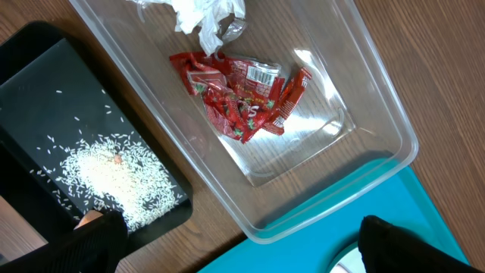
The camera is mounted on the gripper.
left/right distance from the fingertips to the white tissue
[centimetres]
Answer: left by 4.1 cm
Quick one: depth of the black tray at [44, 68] in centimetres?
Answer: approx. 29.2 cm
Tell me the distance from the camera to the white tissue. [centimetres]
Answer: approx. 23.7 cm
To line the hand up with the black tray, how far left or right, and how far up or down in centimetres?
Answer: left by 23.8 cm; up by 1.8 cm
